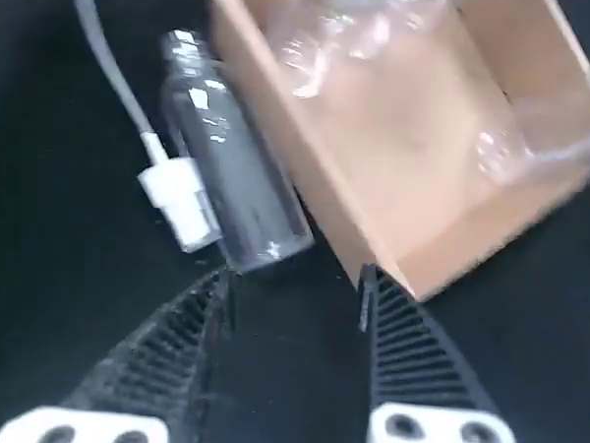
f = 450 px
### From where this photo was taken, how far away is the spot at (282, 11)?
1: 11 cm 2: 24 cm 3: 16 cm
2

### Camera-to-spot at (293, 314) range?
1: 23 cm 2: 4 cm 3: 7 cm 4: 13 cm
1

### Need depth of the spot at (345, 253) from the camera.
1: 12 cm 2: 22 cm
2

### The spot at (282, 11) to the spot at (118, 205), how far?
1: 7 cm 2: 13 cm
2

